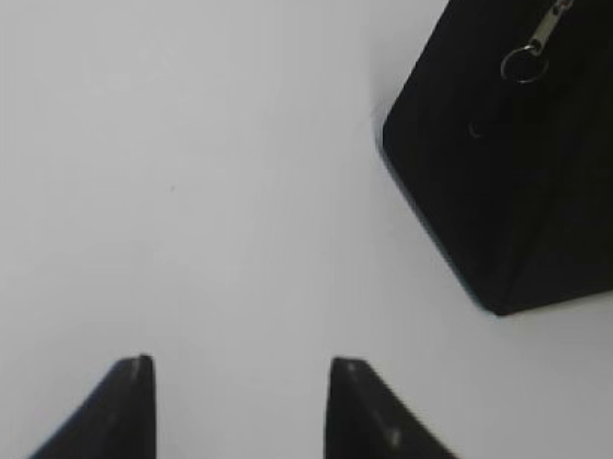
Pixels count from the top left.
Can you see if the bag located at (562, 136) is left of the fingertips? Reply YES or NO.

NO

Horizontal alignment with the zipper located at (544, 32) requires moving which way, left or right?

right

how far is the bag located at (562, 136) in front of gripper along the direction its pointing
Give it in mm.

258

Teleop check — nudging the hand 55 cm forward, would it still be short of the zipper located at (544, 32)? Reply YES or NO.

NO

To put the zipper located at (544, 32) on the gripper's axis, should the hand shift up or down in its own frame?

up

